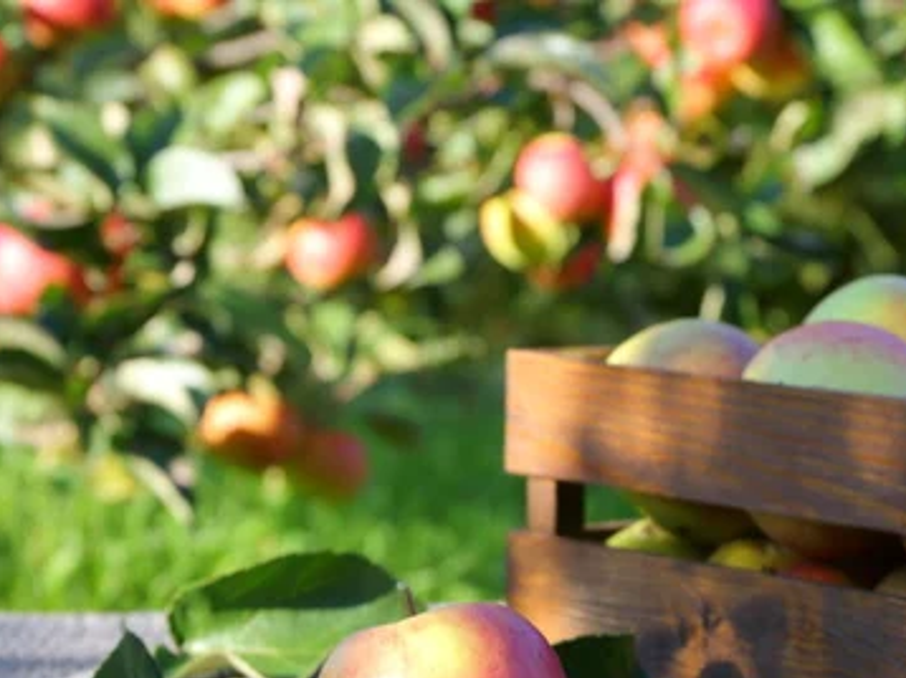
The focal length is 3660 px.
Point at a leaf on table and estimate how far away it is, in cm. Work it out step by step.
Pixel: (282, 616)
Opposite edges: (163, 659), (403, 588)
Size in pixels = sqrt((403 - 163)^2 + (659 - 588)^2) = 250 px
Physical size: about 8.2 cm
Depth = focal length * physical size / size in pixels = 3660 * 8.2 / 250 = 120.0 cm
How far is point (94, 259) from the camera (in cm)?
159.6
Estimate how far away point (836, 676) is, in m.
1.161
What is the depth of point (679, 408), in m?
1.198
